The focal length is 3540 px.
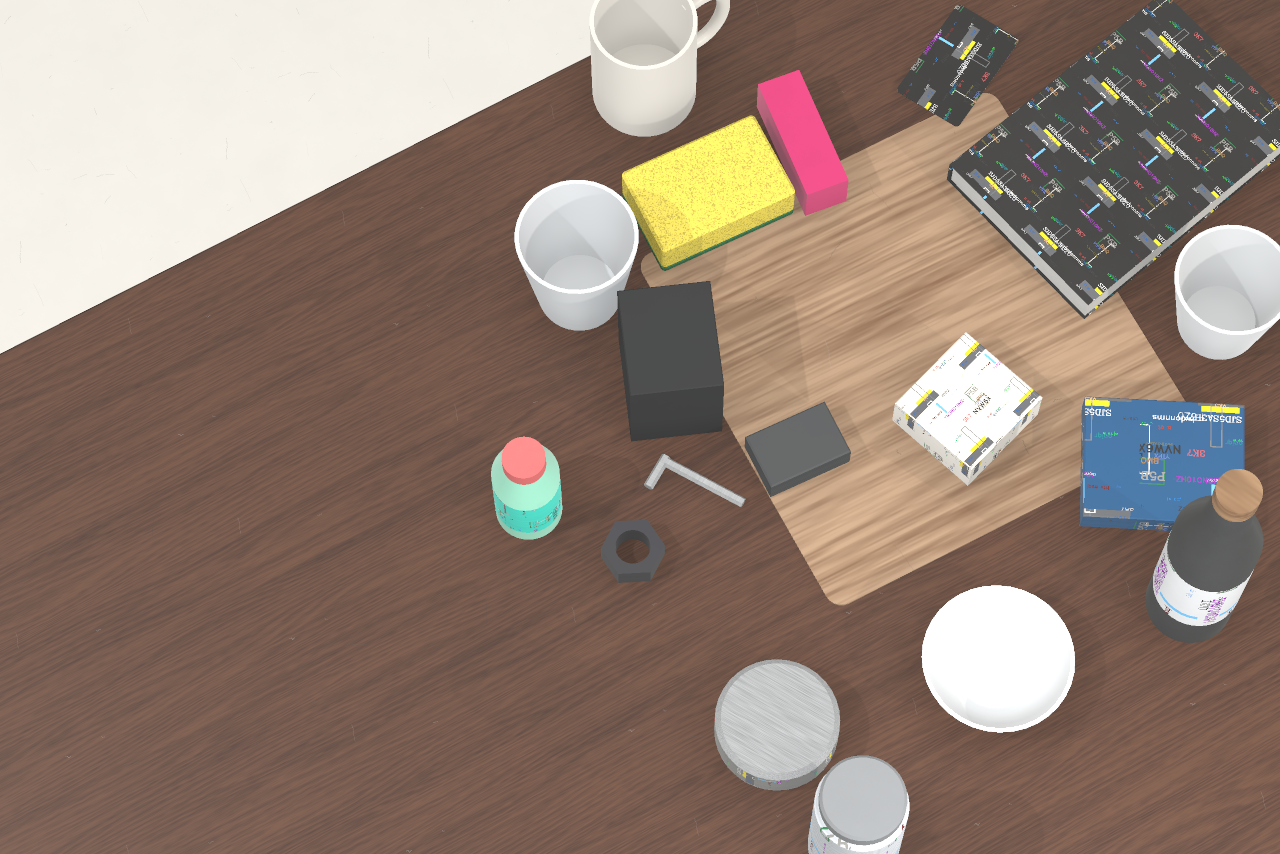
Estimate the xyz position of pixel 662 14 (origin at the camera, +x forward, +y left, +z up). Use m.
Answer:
(2.556, -0.016, 0.298)

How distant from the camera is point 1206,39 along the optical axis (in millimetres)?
2578

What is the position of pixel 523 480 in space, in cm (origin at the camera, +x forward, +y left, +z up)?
(238.6, 7.9, -3.6)

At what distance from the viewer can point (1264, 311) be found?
8.229 ft

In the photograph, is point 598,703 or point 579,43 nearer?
point 598,703

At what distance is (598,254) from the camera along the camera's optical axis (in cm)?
254.1

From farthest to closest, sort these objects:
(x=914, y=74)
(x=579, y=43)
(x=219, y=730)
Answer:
1. (x=579, y=43)
2. (x=914, y=74)
3. (x=219, y=730)

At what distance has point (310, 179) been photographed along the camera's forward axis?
3.53 metres

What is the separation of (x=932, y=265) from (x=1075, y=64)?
0.18 meters

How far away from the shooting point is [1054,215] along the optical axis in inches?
99.59

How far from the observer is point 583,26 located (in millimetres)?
3586

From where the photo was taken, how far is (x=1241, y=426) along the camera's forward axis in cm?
247.7

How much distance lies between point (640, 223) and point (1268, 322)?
17.76 inches

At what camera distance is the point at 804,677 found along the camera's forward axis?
2.40 meters

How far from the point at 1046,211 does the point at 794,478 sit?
0.27 metres

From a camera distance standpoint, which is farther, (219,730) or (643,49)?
(643,49)

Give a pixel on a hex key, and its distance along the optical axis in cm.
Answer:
(691, 476), 248.6 cm

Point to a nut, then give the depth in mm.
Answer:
[630,533], 2464 mm

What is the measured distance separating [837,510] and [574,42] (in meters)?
1.20
